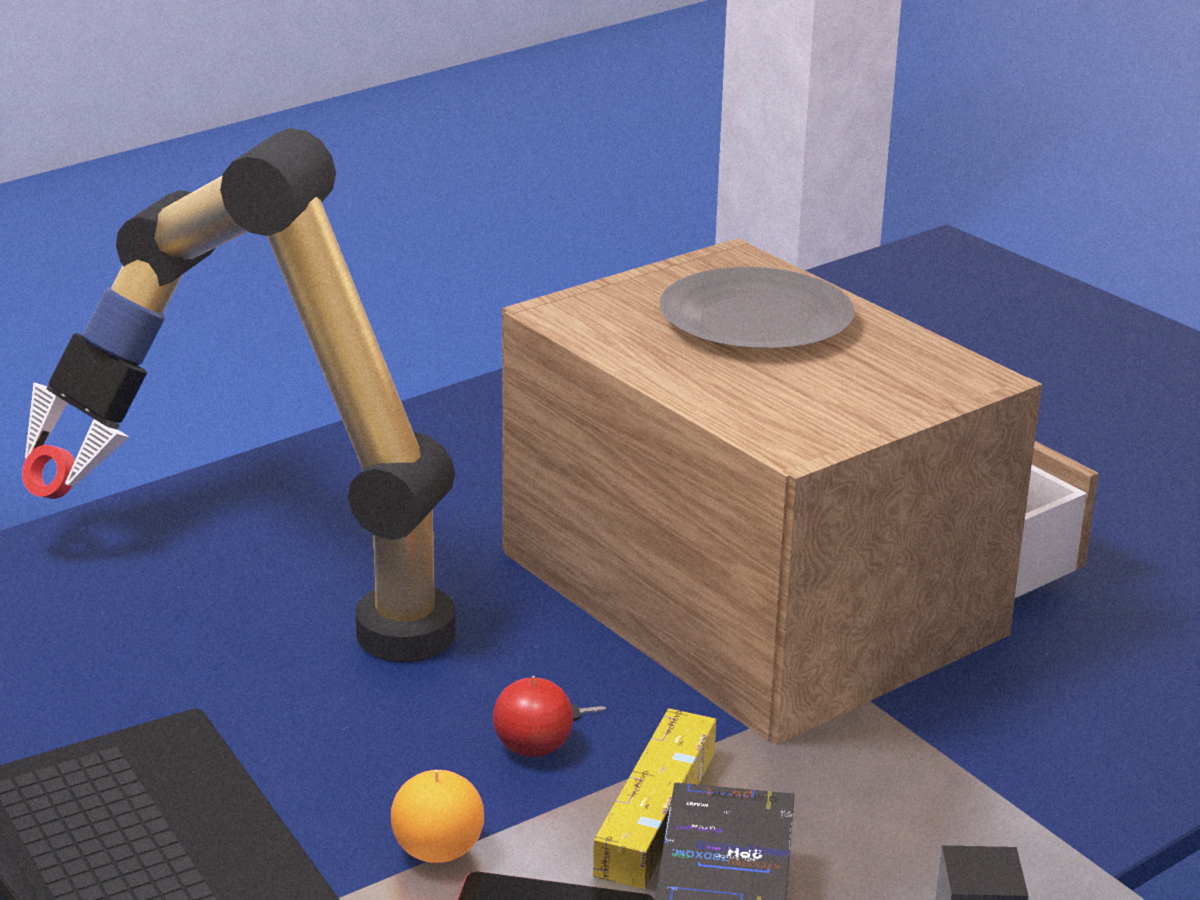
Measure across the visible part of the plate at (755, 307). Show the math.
Actual size: about 18.5 cm
Edges: (660, 307), (853, 307)
Apparent size = 853 - 660 = 193 px
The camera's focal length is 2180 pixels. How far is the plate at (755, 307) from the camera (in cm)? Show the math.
Distance from the camera = focal length * actual size / apparent size = 2180 * 18.5 / 193 = 209.0 cm
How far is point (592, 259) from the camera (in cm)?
457.1
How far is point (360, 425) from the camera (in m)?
1.97
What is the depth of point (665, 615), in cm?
202.6
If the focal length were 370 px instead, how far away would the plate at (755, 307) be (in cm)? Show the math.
Distance from the camera = focal length * actual size / apparent size = 370 * 18.5 / 193 = 35.5 cm
